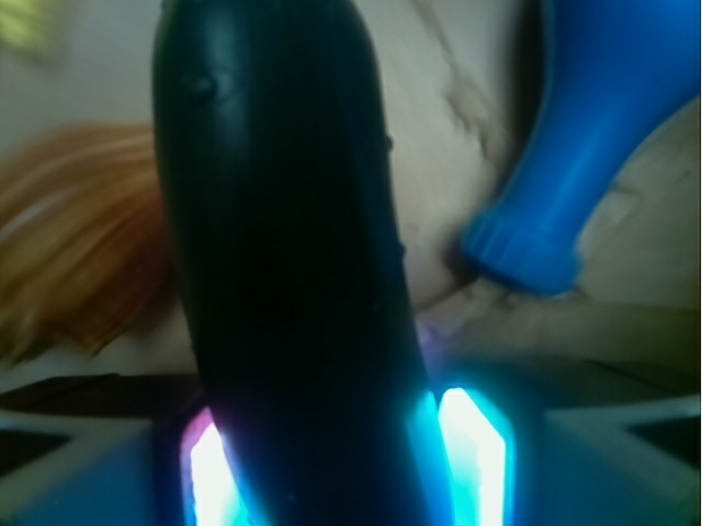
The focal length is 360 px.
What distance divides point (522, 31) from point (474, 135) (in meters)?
0.020

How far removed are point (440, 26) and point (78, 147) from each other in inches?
2.56

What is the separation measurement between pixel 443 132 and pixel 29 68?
0.073 metres

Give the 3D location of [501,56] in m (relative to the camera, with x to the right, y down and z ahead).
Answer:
(0.029, -0.036, 0.059)

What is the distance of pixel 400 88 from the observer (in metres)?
0.060

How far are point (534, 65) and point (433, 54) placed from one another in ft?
0.060

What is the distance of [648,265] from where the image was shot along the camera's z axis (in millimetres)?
67

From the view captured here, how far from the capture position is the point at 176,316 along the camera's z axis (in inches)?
2.60

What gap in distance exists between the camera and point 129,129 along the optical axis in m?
0.059

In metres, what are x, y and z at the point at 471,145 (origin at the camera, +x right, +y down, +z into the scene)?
(0.024, -0.021, 0.062)

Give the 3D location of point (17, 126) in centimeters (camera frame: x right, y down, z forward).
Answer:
(-5.6, -2.5, 5.8)

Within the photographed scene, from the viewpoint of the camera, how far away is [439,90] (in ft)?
0.198

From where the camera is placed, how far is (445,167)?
0.063 m

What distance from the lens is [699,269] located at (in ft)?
0.220

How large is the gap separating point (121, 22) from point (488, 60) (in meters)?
0.062

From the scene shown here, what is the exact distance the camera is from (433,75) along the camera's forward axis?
60 mm

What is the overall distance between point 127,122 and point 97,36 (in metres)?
0.015

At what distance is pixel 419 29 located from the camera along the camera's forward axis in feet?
0.191
